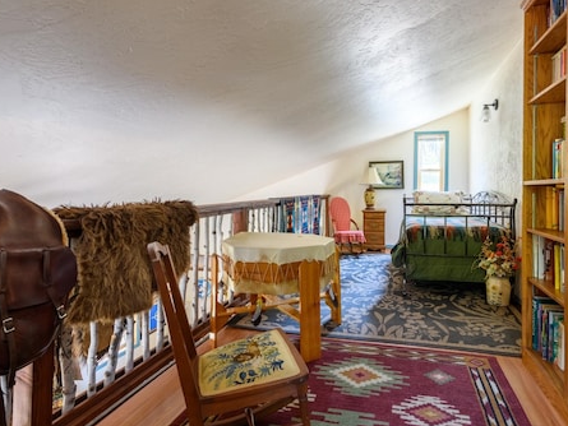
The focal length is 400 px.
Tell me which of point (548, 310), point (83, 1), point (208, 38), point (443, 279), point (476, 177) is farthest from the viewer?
point (476, 177)

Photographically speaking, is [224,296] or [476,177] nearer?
[224,296]

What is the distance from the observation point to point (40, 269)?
1002 mm

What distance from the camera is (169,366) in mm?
2390

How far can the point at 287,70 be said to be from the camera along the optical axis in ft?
8.53

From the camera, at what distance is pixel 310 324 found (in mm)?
2479

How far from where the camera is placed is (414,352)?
103 inches

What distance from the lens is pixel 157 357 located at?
2.28 meters

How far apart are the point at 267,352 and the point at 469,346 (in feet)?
5.76

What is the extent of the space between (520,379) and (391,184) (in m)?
5.44

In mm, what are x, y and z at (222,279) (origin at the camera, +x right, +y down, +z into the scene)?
(-496, 541, 3179)

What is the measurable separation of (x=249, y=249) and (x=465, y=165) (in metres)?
5.96

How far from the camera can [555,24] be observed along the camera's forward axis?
82.8 inches

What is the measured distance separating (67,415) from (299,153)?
4081mm

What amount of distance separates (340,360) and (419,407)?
63cm

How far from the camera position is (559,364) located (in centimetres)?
215

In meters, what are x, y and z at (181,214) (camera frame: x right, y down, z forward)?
(-0.51, 0.01, 1.97)

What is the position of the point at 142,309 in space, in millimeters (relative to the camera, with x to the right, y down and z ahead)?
(-612, 416, 1685)

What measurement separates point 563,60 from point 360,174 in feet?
17.7

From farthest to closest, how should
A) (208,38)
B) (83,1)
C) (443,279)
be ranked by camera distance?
(443,279) → (208,38) → (83,1)

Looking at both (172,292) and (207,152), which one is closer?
(172,292)

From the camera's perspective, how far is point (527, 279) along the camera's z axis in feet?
8.12

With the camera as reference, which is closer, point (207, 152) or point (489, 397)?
point (489, 397)
